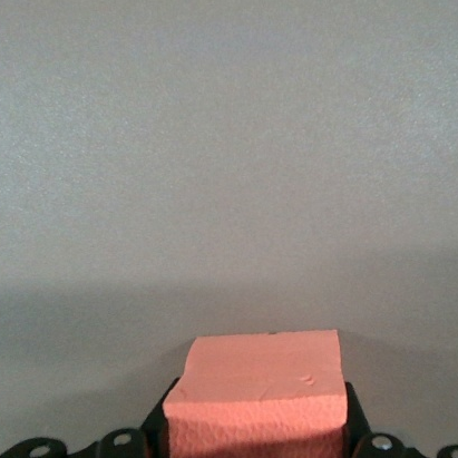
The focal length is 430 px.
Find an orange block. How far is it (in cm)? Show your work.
Pixel: (255, 409)
Edge pixels: (168, 422), (344, 422)
Size in the image = 344 - 168 = 176 px
Actual size ~ 5.2 cm
Distance = focal length * actual size / size in the image = 430 * 5.2 / 176 = 12.7 cm
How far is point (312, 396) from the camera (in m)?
0.128
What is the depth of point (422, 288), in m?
0.181
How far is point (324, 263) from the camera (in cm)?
18.0
